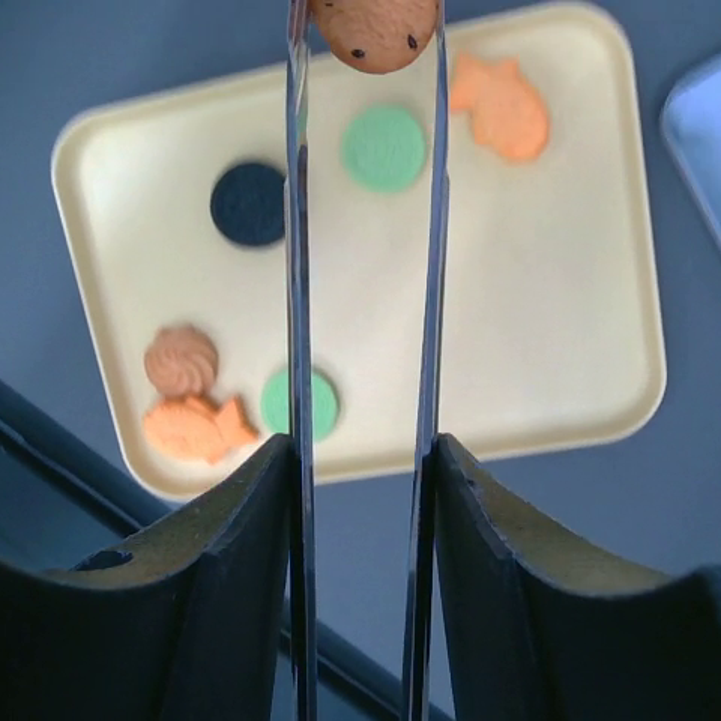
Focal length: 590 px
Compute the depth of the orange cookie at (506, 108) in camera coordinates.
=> Approx. 11.3 inches.
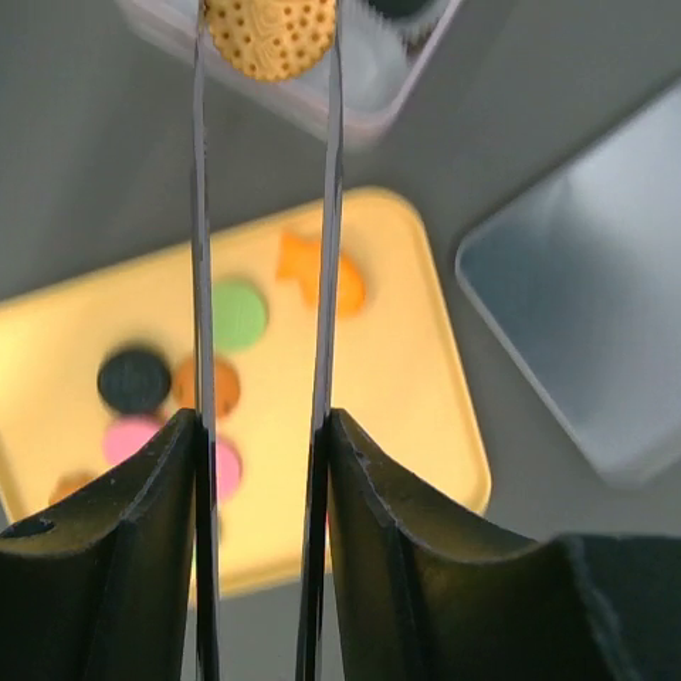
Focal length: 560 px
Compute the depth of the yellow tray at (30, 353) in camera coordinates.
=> Approx. 14.1 inches.
